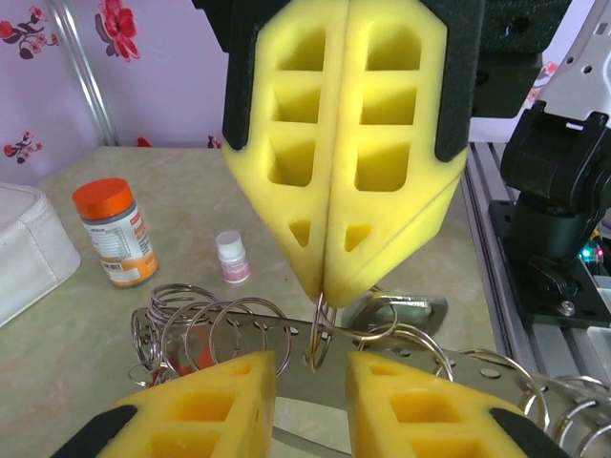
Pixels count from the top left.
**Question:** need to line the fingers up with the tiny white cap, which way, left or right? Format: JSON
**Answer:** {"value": "left"}

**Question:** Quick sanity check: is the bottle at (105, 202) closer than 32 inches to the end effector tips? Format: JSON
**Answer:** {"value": true}

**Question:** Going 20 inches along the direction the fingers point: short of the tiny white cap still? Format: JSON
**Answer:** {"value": false}

